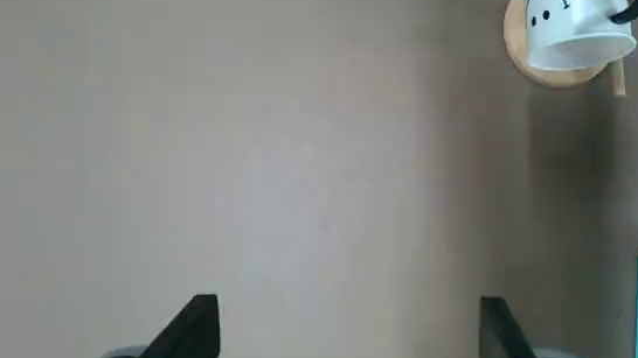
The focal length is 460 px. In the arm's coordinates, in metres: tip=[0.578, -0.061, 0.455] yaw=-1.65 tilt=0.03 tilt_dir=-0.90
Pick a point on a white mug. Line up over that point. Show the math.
White mug: at (578, 22)
Spot straight below the gripper: (368, 158)
Offset right in the image ≈ 0.180 m
Offset up in the image ≈ 0.139 m
Image right, in the arm's axes = (cos(yaw), sin(yaw)) = (cos(-1.65), sin(-1.65)) = (-0.079, -0.997)
Image up, in the arm's axes = (-sin(yaw), cos(yaw)) = (0.997, -0.079)
Move = offset right × image right + offset up × image up = 0.180 × (-0.079, -0.997) + 0.139 × (0.997, -0.079) = (0.124, -0.190) m
New position = tip + move = (0.578, -0.061) + (0.124, -0.190) = (0.702, -0.251) m
Distance to move = √(0.124² + (-0.190)²) = 0.227 m
Lined up before moving (within 0.02 m)? 0.227 ≥ 0.02, so no
